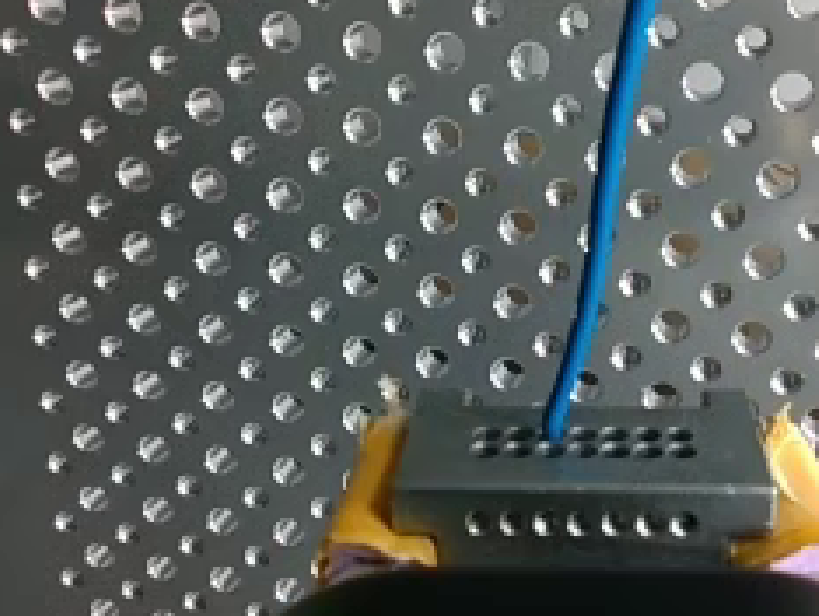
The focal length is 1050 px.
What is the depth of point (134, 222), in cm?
27.5
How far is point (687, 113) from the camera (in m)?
0.241
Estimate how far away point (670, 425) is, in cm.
12.3
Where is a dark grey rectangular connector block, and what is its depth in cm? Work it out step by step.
Position in the image: (638, 495)
Endpoints: (397, 479), (771, 479)
Apparent size = 771 - 397 = 374 px
Real size ≈ 4.1 cm
Distance from the camera = focal length × real size / apparent size = 1050 × 4.1 / 374 = 11.5 cm
